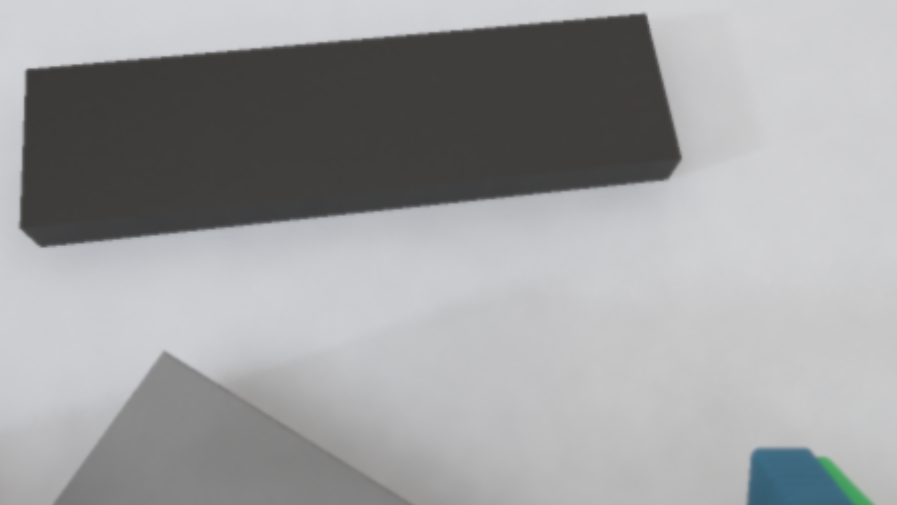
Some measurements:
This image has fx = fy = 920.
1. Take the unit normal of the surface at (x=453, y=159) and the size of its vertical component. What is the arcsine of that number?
90°
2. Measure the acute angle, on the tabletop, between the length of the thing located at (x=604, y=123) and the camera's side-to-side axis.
8°
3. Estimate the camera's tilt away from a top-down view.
19°
